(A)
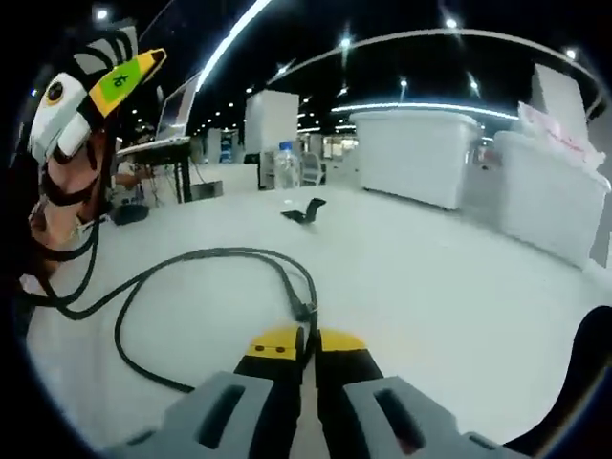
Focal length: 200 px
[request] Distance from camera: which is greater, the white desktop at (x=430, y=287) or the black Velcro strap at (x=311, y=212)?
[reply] The black Velcro strap
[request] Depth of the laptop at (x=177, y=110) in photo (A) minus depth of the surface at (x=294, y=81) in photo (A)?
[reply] -324.7 centimeters
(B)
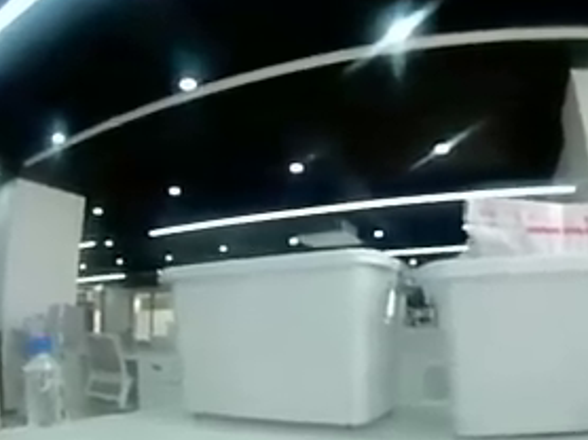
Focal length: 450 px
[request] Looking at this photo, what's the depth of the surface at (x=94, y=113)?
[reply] 371.4 centimeters
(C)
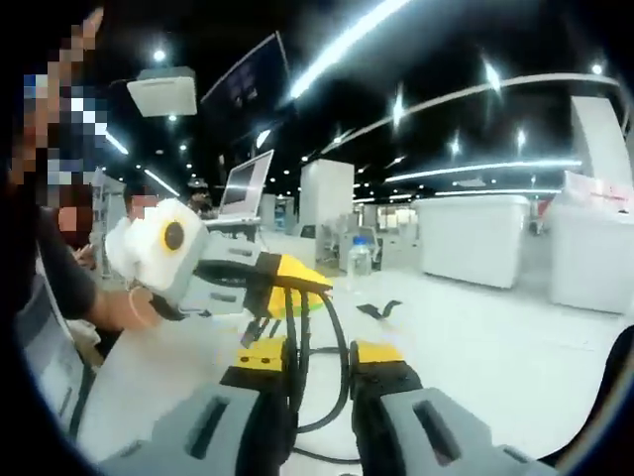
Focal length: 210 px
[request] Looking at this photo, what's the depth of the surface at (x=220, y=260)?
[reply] 17.6 centimeters
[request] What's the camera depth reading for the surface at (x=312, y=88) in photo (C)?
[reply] 252.5 centimeters
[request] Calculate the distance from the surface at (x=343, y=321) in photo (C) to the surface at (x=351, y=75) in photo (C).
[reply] 297.9 centimeters
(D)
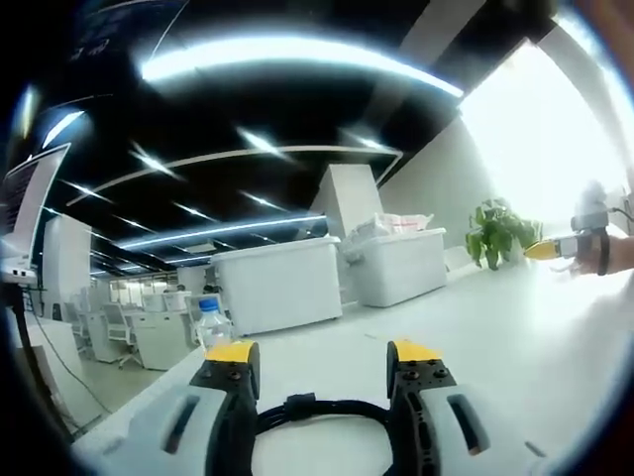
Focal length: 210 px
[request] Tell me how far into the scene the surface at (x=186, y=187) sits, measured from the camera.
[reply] 305.8 centimeters
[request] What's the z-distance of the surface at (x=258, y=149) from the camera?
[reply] 250.3 centimeters
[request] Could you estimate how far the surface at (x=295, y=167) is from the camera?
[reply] 331.8 centimeters
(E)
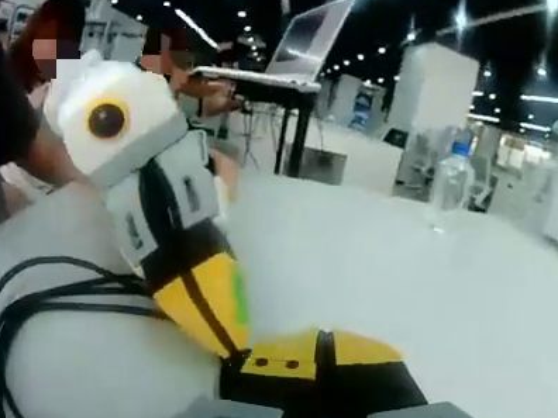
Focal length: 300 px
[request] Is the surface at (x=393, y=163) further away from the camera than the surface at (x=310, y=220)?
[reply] Yes
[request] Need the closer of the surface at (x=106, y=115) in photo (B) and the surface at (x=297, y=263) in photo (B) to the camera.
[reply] The surface at (x=297, y=263) in photo (B)
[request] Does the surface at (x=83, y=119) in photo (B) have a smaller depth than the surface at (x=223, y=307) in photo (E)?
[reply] No
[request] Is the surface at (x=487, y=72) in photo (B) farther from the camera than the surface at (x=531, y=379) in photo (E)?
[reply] Yes
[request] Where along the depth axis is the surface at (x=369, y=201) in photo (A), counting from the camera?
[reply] 53.5 centimeters
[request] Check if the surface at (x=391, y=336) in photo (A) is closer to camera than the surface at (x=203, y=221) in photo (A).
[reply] Yes
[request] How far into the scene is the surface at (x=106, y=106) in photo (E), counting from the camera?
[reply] 13.8 centimeters
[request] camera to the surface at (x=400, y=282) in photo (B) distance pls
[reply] 73.0 centimeters
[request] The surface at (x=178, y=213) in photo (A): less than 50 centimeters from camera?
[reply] Yes
